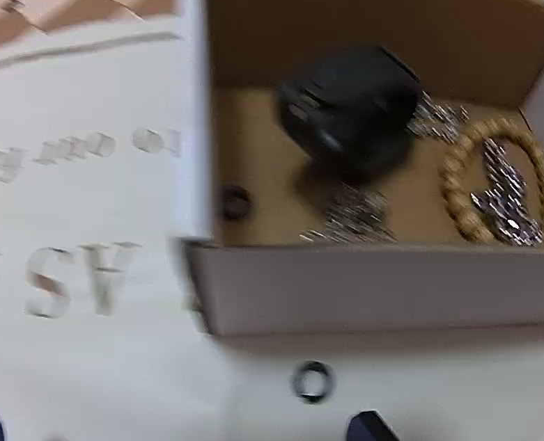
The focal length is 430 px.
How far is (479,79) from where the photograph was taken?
0.196 metres

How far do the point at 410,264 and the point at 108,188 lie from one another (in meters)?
0.127

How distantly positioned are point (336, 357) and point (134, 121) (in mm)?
134

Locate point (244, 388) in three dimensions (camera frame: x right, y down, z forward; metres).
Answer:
(-0.008, 0.056, 0.135)

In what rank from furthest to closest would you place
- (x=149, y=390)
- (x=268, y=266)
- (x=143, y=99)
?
(x=143, y=99) → (x=149, y=390) → (x=268, y=266)

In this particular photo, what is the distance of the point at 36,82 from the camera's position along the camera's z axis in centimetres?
19.9

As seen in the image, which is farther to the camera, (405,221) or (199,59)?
(405,221)

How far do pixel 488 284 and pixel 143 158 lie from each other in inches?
5.53

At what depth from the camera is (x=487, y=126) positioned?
0.194m

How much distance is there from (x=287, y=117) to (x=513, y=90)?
15.1 centimetres

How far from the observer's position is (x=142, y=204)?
0.165m

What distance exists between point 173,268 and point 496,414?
0.451 feet

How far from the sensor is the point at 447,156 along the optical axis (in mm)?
186

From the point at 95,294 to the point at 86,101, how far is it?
10.3cm

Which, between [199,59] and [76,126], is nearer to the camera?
[199,59]

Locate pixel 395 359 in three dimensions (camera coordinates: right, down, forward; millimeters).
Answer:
(46, 47, 144)

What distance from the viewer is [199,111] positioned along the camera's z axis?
0.095 metres

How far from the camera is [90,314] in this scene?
142mm

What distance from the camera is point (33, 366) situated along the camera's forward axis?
13.0cm

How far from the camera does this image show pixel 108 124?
0.606 feet

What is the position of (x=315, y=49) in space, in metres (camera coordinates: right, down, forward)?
(0.022, -0.077, 0.182)

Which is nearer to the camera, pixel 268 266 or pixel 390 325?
pixel 268 266

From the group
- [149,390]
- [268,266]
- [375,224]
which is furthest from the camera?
[375,224]
